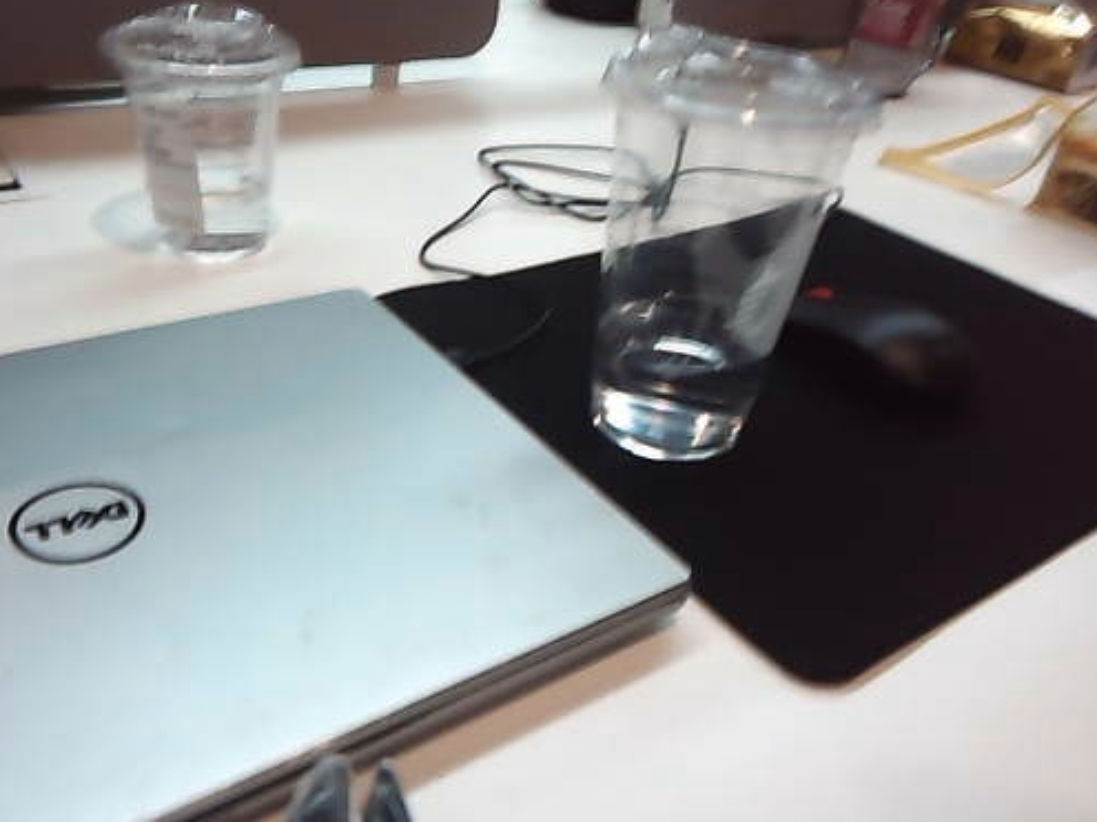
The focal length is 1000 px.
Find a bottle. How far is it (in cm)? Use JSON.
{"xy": [894, 36], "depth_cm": 92.0}
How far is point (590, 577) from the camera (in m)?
0.319
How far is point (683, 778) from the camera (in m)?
0.279
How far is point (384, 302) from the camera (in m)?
0.498
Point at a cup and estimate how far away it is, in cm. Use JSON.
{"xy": [736, 131], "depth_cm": 32.2}
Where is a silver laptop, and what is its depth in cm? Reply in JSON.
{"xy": [100, 579], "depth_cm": 29.8}
